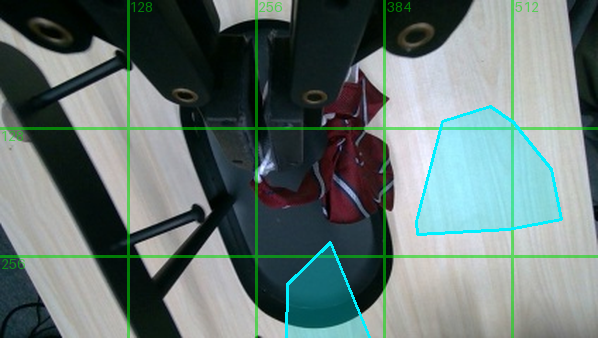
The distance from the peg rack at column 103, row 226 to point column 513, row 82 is 33.4 centimetres.
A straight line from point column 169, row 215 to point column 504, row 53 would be 36.0 centimetres long.
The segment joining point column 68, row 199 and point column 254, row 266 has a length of 23.2 centimetres.
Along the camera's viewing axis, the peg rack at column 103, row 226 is 12.8 centimetres out.
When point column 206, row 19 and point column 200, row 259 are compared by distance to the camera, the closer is point column 206, row 19.
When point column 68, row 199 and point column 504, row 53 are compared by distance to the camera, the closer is point column 68, row 199.
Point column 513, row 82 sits 27.9 centimetres from the camera.
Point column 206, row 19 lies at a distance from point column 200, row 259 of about 30.7 centimetres.
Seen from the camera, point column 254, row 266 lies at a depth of 32.4 centimetres.
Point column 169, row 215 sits 32.3 centimetres from the camera.
